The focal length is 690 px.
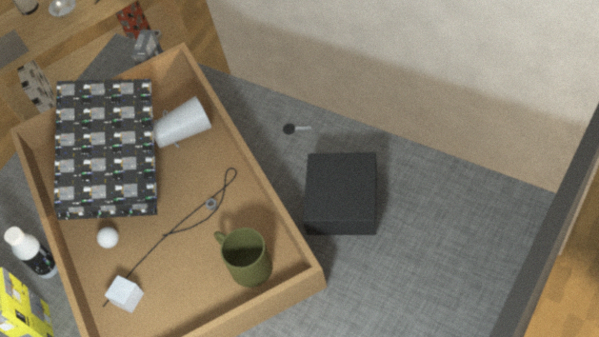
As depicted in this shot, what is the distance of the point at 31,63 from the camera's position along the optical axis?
2.469m

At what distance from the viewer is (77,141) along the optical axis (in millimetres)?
1240

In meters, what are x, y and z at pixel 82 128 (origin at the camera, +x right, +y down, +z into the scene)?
(-0.401, -0.073, 1.254)

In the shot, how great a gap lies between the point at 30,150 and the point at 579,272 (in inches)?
58.68

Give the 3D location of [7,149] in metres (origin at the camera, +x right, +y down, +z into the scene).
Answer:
(-1.091, -0.070, 2.513)

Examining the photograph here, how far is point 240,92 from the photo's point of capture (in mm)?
1436

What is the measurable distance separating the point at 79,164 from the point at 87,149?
0.032m

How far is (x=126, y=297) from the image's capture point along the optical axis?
1.169 m

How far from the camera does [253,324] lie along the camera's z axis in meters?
1.149

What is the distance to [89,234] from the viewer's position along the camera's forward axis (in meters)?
1.297

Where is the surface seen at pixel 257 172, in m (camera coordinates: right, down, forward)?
(-0.075, 0.008, 1.233)

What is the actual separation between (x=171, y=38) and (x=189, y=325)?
5.689ft

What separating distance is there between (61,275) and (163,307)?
7.34 inches

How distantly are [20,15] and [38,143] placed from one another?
1202 millimetres

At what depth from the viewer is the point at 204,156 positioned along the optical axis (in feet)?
4.456

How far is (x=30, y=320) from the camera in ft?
3.671

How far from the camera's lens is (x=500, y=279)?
1147 millimetres
